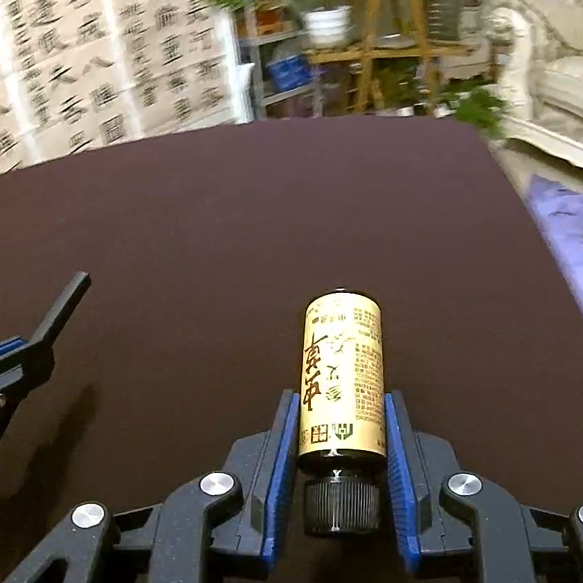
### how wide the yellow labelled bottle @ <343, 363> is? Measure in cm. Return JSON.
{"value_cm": 2.2}

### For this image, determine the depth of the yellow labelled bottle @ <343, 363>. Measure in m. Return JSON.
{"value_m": 0.115}

